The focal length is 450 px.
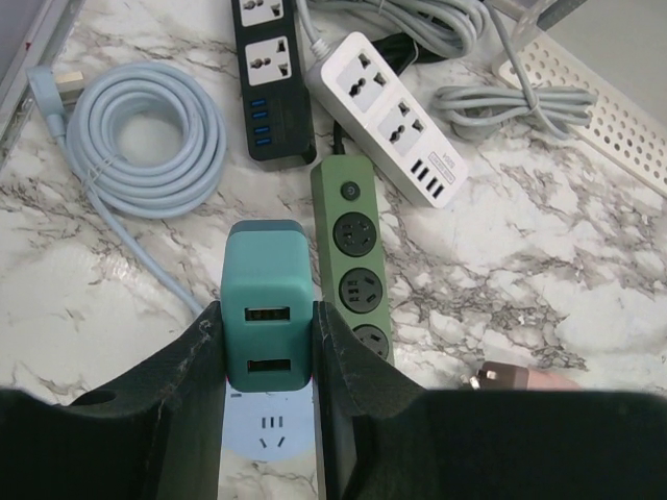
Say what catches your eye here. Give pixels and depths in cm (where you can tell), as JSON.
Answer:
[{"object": "teal plug", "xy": [267, 302], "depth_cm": 12.7}, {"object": "round blue socket", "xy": [269, 438], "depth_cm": 32.3}, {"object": "coiled pale cable", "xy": [153, 135]}]

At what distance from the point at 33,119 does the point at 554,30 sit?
501 millimetres

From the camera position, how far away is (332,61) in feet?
1.06

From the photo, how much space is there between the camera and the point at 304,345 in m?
0.13

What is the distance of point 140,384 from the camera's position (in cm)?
7.7

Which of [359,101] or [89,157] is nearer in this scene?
[89,157]

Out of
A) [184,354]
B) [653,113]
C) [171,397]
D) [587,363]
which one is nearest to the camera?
[171,397]

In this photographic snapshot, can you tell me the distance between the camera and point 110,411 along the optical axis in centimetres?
6.1

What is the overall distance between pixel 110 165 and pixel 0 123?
104 millimetres

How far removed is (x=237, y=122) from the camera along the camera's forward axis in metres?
0.37

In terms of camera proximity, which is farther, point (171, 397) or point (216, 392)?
point (216, 392)

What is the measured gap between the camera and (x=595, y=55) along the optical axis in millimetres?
498

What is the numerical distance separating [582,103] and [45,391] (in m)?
0.54

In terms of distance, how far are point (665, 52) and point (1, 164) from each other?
0.61 meters

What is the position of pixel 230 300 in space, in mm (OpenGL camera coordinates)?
(-29, -14, -126)

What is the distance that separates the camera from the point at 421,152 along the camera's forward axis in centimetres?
37.5

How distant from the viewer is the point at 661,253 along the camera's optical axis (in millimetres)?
524

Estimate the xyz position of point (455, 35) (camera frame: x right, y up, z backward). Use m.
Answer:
(0.101, 0.179, -0.387)
